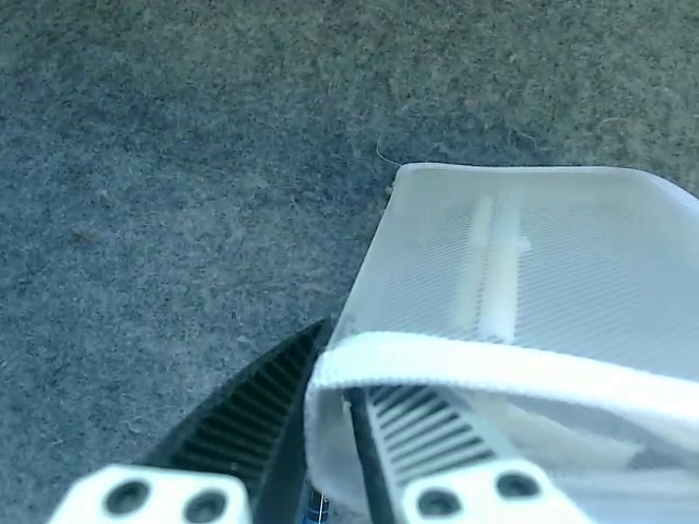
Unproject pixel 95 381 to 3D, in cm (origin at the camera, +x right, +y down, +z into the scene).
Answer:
(-13.3, 6.4, 26.1)

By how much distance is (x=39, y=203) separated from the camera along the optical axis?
0.26 m

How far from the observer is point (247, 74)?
0.27 m

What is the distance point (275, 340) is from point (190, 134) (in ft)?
0.39

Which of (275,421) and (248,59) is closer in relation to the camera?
(275,421)

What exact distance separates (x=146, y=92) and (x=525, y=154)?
21.0 cm

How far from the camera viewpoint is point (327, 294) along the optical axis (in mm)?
268

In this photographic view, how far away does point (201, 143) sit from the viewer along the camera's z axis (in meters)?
0.27

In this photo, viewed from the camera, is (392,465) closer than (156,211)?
Yes

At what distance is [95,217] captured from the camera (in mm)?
264

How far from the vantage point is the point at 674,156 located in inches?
10.94

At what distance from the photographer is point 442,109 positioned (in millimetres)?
274

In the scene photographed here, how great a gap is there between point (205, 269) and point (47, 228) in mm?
86

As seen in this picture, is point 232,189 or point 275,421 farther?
point 232,189

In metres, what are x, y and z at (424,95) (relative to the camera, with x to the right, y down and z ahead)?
(0.042, -0.091, 0.274)

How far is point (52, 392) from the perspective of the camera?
260mm

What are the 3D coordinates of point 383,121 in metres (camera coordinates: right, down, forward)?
(0.019, -0.076, 0.272)

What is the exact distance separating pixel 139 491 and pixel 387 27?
26.4 cm

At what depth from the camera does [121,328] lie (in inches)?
10.34

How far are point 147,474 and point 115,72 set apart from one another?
25.3cm

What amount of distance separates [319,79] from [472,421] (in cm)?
22.6
